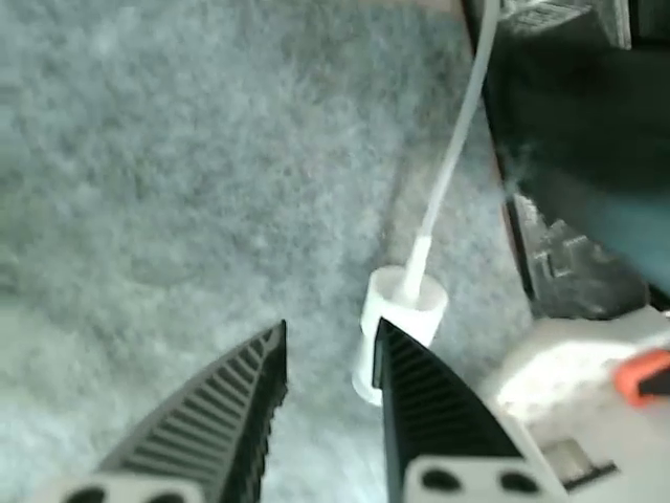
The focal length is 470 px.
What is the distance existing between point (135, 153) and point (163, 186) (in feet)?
0.037

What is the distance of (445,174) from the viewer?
0.143 meters

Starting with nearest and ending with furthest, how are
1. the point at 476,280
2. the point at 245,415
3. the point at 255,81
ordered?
the point at 245,415, the point at 255,81, the point at 476,280

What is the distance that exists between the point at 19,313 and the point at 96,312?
0.023 m

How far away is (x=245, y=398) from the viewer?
9.5cm

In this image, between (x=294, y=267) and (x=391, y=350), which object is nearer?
(x=391, y=350)

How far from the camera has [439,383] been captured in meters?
0.099

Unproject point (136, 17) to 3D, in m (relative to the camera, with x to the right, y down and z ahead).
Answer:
(-0.047, -0.056, 0.112)

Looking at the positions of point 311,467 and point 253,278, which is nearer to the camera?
point 253,278

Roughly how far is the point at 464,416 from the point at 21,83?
0.127 metres

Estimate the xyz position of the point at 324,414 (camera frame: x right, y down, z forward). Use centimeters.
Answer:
(-0.4, 6.3, 18.8)

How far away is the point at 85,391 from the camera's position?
170 mm

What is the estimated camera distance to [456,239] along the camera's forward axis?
15.5cm

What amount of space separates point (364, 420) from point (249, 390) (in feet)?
0.359

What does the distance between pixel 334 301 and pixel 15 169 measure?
100mm

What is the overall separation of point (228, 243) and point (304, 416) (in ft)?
0.266

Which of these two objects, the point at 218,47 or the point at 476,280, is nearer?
the point at 218,47

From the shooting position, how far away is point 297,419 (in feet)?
0.615

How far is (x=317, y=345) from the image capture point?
170mm

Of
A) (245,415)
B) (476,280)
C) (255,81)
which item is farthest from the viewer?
(476,280)

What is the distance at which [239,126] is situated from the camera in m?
0.128

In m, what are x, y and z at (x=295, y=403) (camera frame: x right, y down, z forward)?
(-0.015, 0.057, 0.183)

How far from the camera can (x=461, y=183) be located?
145mm
